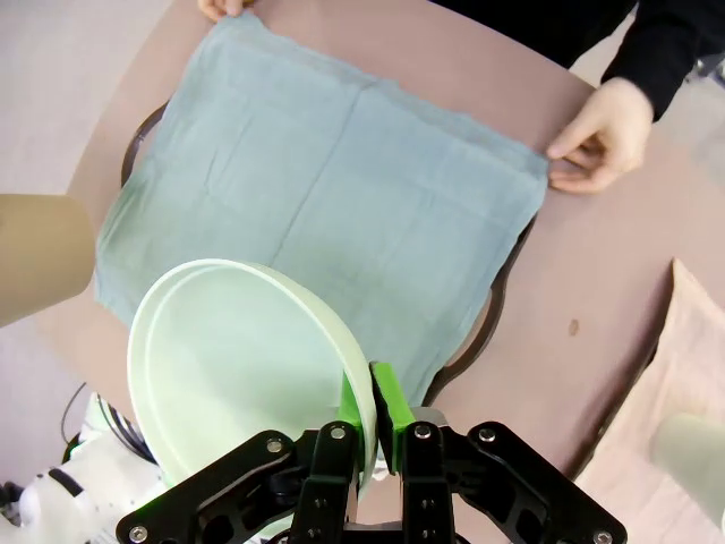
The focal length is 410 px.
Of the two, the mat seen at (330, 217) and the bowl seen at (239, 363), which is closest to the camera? bowl
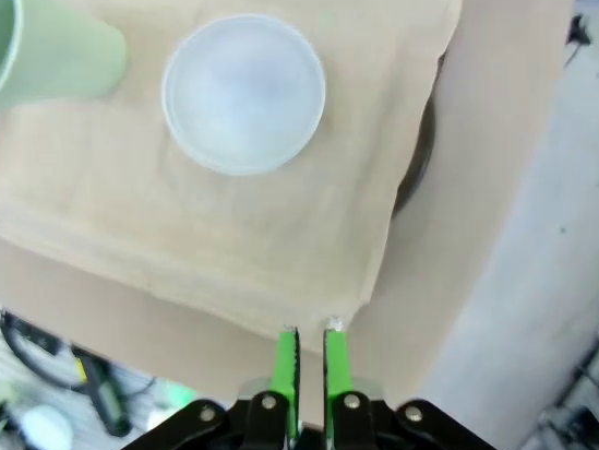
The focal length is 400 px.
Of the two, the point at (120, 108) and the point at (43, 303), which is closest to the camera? point at (120, 108)
